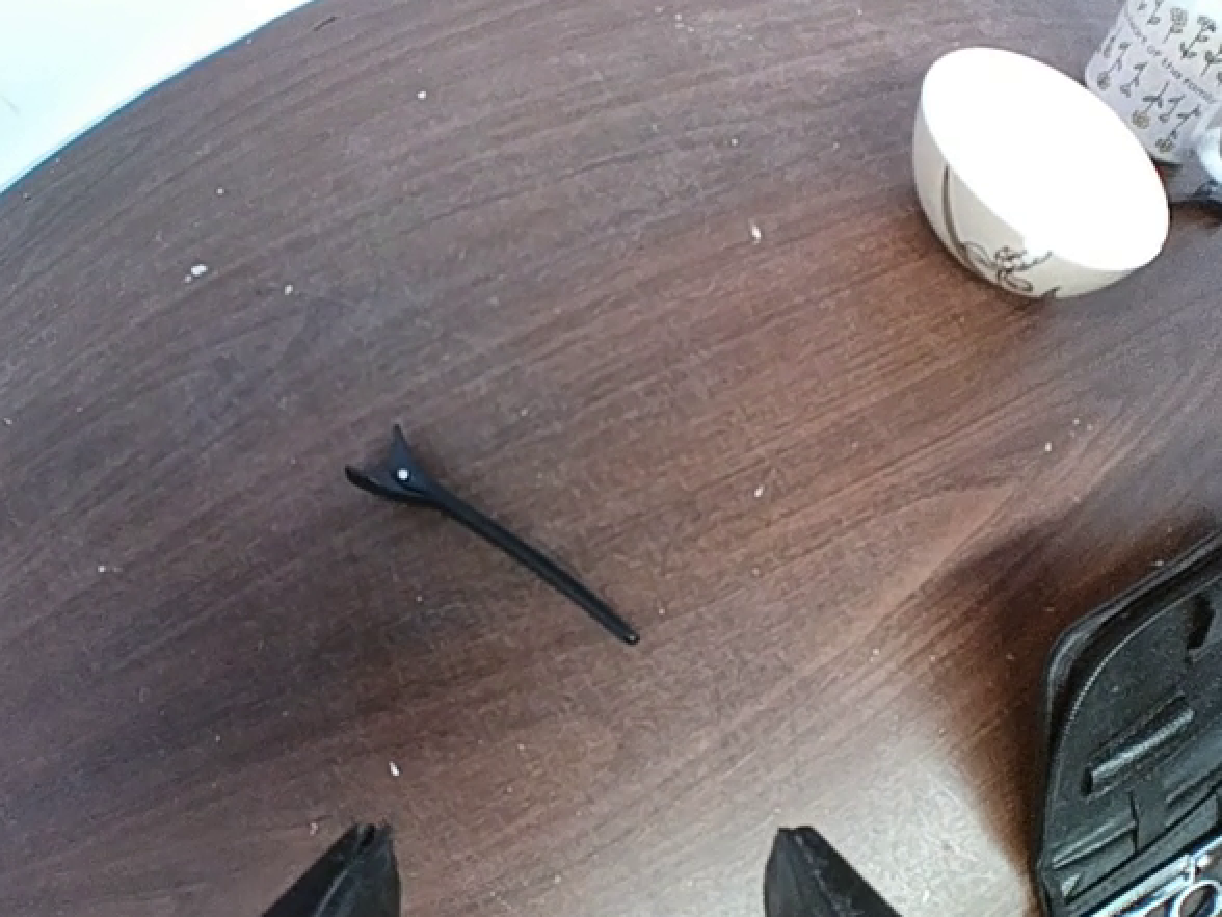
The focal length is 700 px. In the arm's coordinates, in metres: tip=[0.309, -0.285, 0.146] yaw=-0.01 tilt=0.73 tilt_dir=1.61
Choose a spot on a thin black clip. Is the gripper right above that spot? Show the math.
Thin black clip: at (397, 481)
Where the gripper would land: (600, 782)
Error right in the image ~ -0.070 m
Error up in the image ~ 0.100 m
Image right, in the arm's axes = (cos(yaw), sin(yaw)) = (cos(-0.01), sin(-0.01)) = (1.000, -0.010)
Image up, in the arm's axes = (-sin(yaw), cos(yaw)) = (0.010, 1.000)
Move = error right * image right + error up * image up = -0.070 * (1.000, -0.010) + 0.100 * (0.010, 1.000) = (-0.069, 0.101) m
Target = tip + move = (0.309, -0.285) + (-0.069, 0.101) = (0.240, -0.184) m
Length of the move = sqrt((-0.069)**2 + 0.101**2) = 0.122 m
Lined up (within 0.02 m)? 0.122 >= 0.02, so no
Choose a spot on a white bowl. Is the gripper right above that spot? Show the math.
White bowl: at (1040, 190)
Where the gripper would land: (600, 782)
Error right in the image ~ 0.165 m
Error up in the image ~ 0.194 m
Image right, in the arm's axes = (cos(yaw), sin(yaw)) = (cos(-0.01), sin(-0.01)) = (1.000, -0.010)
Image up, in the arm's axes = (-sin(yaw), cos(yaw)) = (0.010, 1.000)
Move = error right * image right + error up * image up = 0.165 * (1.000, -0.010) + 0.194 * (0.010, 1.000) = (0.167, 0.192) m
Target = tip + move = (0.309, -0.285) + (0.167, 0.192) = (0.476, -0.093) m
Length of the move = sqrt(0.167**2 + 0.192**2) = 0.254 m
Lined up (within 0.02 m)? 0.254 >= 0.02, so no
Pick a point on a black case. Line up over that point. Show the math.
Black case: at (1131, 685)
Where the gripper would land: (600, 782)
Error right in the image ~ 0.177 m
Error up in the image ~ 0.019 m
Image right, in the arm's axes = (cos(yaw), sin(yaw)) = (cos(-0.01), sin(-0.01)) = (1.000, -0.010)
Image up, in the arm's axes = (-sin(yaw), cos(yaw)) = (0.010, 1.000)
Move = error right * image right + error up * image up = 0.177 * (1.000, -0.010) + 0.019 * (0.010, 1.000) = (0.177, 0.017) m
Target = tip + move = (0.309, -0.285) + (0.177, 0.017) = (0.486, -0.268) m
Length of the move = sqrt(0.177**2 + 0.017**2) = 0.178 m
Lined up to begin with (within 0.02 m)? 0.178 >= 0.02, so no
